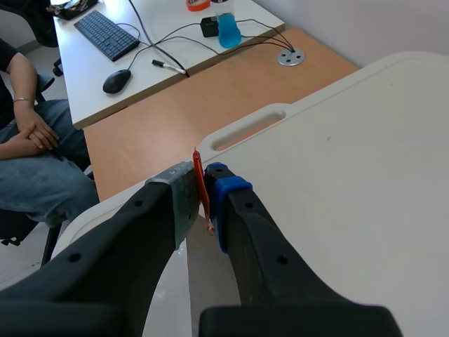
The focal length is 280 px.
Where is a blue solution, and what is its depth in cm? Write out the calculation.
Pixel: (229, 36)
Edges: (219, 33), (237, 27)
Apparent size = √((237 − 219)² + (33 − 27)²) = 19 px
Real size ≈ 5.8 cm
Distance = focal length × real size / apparent size = 280 × 5.8 / 19 = 85.5 cm
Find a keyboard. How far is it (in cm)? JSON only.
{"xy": [111, 38], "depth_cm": 96.9}
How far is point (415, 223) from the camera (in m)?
0.24
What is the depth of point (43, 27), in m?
1.93
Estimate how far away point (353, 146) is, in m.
0.30
